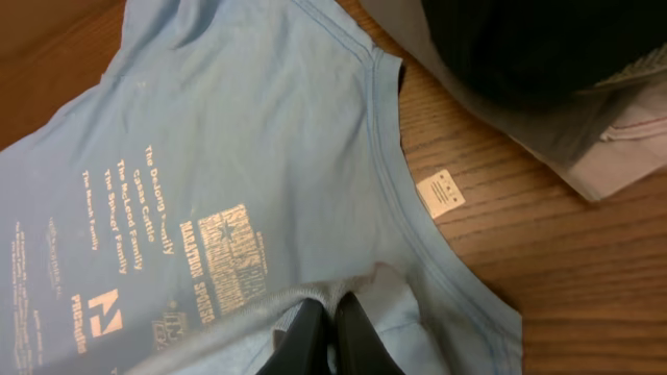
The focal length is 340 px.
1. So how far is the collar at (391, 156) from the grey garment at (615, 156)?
12.3 cm
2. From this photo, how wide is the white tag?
2.3 cm
